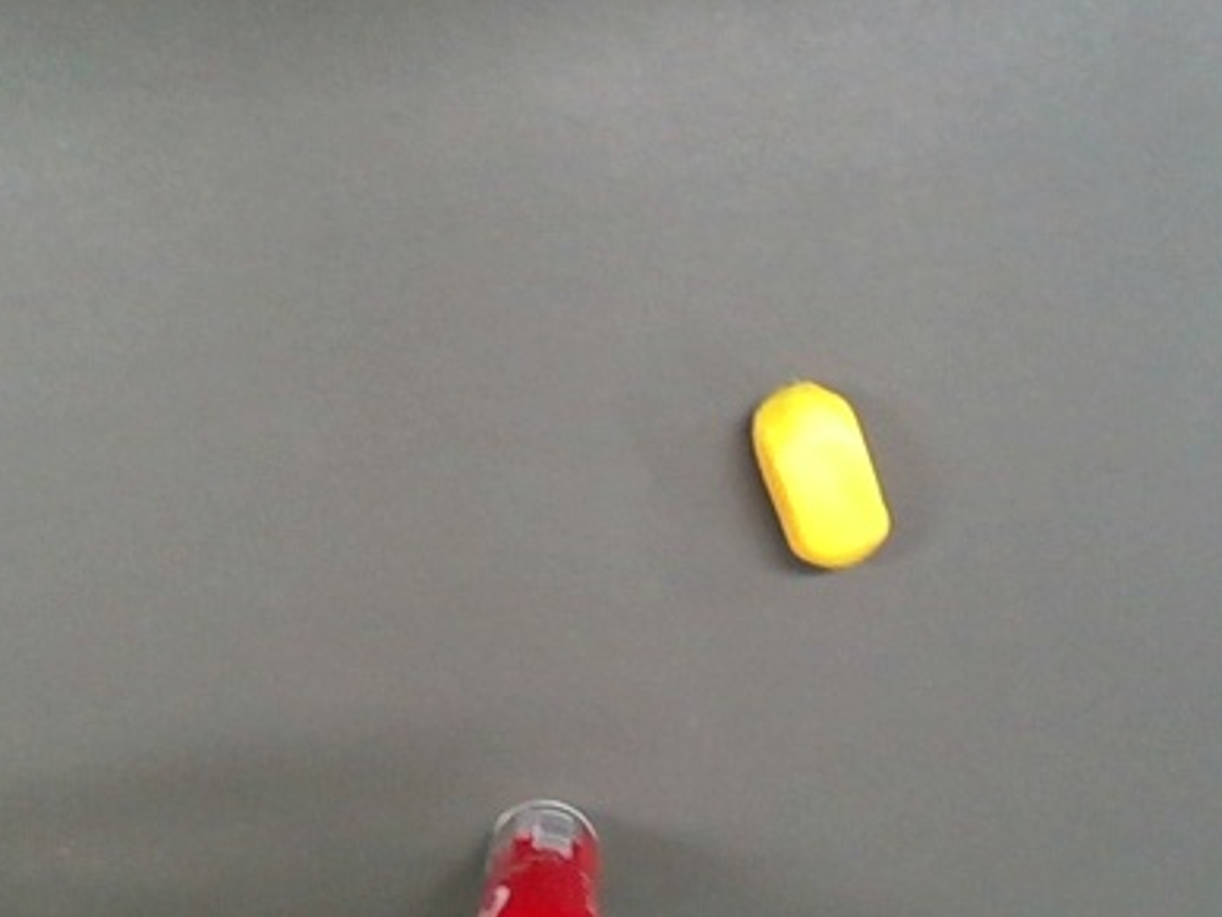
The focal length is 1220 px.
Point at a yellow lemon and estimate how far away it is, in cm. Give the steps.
Position in the image: (820, 477)
Edges: (789, 386), (849, 566)
Size in the image = sqrt((849 - 789)^2 + (566 - 386)^2) = 190 px
Physical size: about 8.1 cm
Distance from the camera = focal length * physical size / size in the image = 1220 * 8.1 / 190 = 52.0 cm
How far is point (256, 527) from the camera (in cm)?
54.9
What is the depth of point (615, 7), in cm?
51.2
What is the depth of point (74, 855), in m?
0.575
